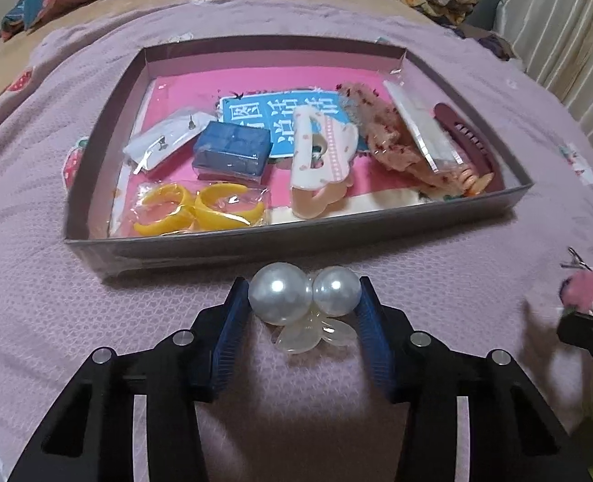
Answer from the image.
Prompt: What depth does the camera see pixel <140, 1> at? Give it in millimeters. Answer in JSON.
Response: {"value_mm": 465}

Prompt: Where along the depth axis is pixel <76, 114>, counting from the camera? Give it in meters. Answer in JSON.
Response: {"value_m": 0.181}

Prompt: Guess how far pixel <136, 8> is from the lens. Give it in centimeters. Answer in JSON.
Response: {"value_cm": 41.9}

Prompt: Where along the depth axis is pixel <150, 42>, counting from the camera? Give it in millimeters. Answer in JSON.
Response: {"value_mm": 260}

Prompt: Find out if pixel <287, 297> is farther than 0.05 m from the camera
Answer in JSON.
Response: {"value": true}

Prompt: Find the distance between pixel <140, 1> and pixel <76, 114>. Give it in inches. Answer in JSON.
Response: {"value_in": 25.4}

